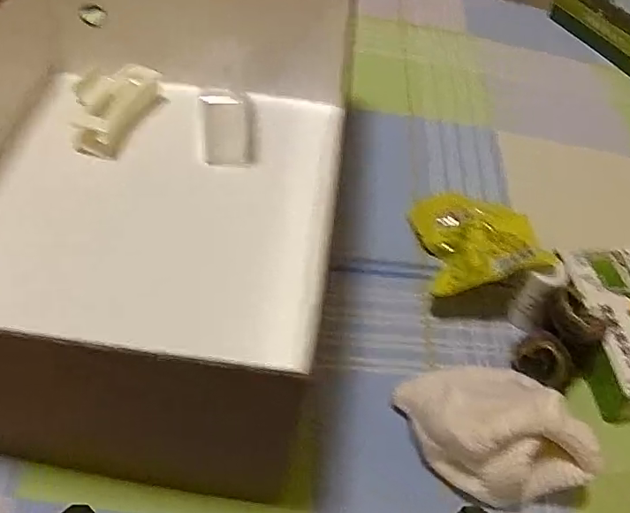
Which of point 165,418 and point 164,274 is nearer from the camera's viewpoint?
point 165,418

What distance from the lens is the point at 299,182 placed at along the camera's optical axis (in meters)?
0.46

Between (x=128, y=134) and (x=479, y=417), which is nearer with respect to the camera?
(x=479, y=417)

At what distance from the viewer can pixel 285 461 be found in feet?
0.87

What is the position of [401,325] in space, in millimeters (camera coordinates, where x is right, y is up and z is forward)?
(52, -41, 394)

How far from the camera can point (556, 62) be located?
2.174 feet

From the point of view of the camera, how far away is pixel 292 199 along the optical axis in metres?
0.45

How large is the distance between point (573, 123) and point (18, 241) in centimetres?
48.6

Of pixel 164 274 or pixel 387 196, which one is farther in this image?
pixel 387 196

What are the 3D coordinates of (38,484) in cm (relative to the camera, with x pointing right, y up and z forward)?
(-13.7, -10.9, 29.1)

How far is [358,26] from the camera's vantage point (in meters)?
0.64

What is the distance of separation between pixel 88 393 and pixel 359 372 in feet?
0.56

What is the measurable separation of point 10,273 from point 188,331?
12.2cm

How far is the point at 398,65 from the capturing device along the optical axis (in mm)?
598

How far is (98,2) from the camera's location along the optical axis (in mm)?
472

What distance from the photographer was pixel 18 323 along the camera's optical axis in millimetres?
356

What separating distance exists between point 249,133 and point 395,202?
0.395 ft
